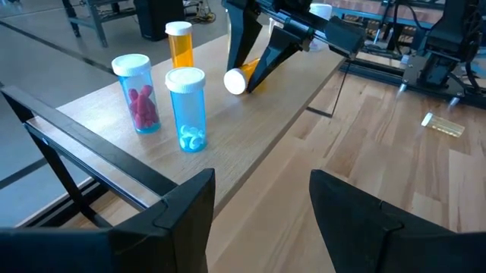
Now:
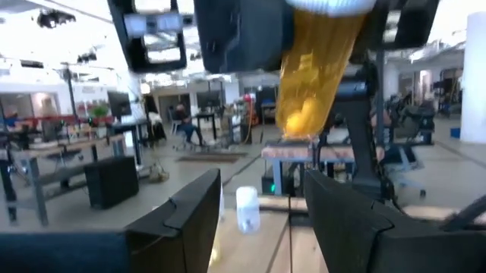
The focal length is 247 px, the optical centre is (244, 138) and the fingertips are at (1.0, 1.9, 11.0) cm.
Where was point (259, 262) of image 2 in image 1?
[315, 74]
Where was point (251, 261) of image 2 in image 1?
[309, 68]
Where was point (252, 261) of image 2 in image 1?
[309, 69]
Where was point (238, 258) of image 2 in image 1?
[300, 65]
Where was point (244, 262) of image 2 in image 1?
[301, 66]
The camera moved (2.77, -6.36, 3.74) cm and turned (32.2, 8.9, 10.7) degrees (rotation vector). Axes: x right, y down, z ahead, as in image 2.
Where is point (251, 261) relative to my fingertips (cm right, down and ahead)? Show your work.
Match in image 1: (309, 68)
Lens distortion: small
With the camera's turn undone = (309, 68) rotated by (-32.2, -8.9, -10.7) degrees = (268, 203)
Parallax in y = 203 - 261 = -58 px
Pixels from centre = 203 - 138 = 65 px
Depth = (focal length * move down - pixels from centre * move ahead) / parallax = (247 * (-6.36) - 65 * 3.74) / (-58) = (-1570.92 - 243.1) / (-58) = -1814.02 / (-58) = 31.3 cm
Right of the camera ~ 0.9 cm
Down from the camera ~ 15.8 cm
From the fingertips = (right, down, depth) - fingertips = (0.9, 15.8, 31.3) - (1.0, 1.9, 11.0) = (-0.1, 13.9, 20.3) cm
Between the fingers? no
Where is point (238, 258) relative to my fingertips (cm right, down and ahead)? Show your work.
Match in image 1: (300, 65)
Lens distortion: small
With the camera's turn undone = (300, 65) rotated by (-32.2, -8.9, -10.7) degrees = (259, 202)
Parallax in y = 202 - 258 = -56 px
Pixels from centre = 202 - 138 = 64 px
Depth = (focal length * move down - pixels from centre * move ahead) / parallax = (247 * (-6.36) - 64 * 3.74) / (-56) = (-1570.92 - 239.36) / (-56) = -1810.28 / (-56) = 32.3 cm
Right of the camera = (x - centre x) * depth / focal length = (238 - 244) * 32.3 / 247 = -0.8 cm
Down from the camera = (y - centre y) * depth / focal length = (258 - 138) * 32.3 / 247 = 15.7 cm
From the fingertips = (right, down, depth) - fingertips = (-0.8, 15.7, 32.3) - (1.0, 1.9, 11.0) = (-1.8, 13.8, 21.3) cm
Between the fingers? no
